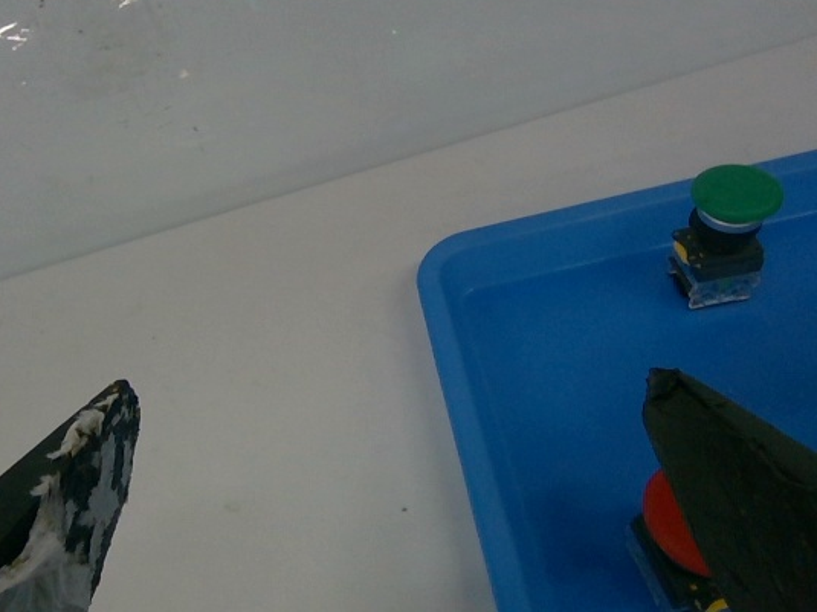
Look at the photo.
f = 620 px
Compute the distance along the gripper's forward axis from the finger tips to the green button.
19.3 centimeters

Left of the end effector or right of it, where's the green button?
right

